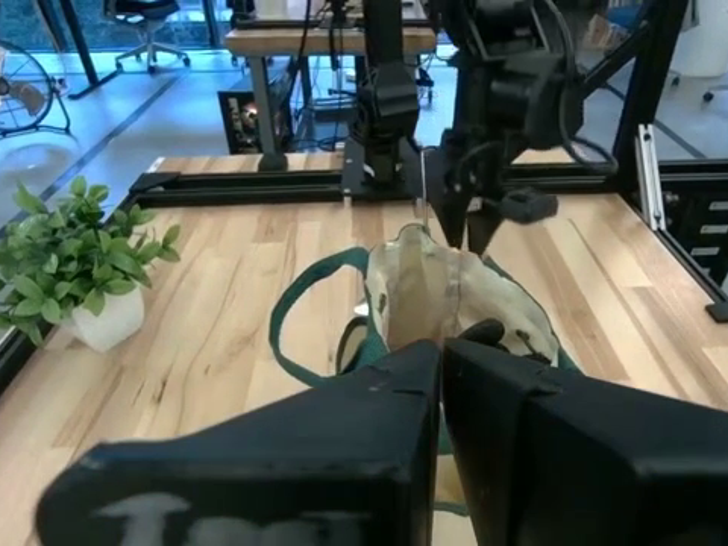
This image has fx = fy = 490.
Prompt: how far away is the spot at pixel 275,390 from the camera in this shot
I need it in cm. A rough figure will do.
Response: 45

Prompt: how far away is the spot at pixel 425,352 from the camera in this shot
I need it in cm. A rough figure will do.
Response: 9

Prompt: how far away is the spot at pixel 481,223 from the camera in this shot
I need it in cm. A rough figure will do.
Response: 51

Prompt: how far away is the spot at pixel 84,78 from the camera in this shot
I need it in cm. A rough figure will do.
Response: 408

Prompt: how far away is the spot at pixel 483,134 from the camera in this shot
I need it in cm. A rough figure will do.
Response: 46

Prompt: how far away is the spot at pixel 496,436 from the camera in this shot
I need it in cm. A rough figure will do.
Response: 7

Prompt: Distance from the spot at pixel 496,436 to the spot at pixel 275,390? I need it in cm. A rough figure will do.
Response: 41

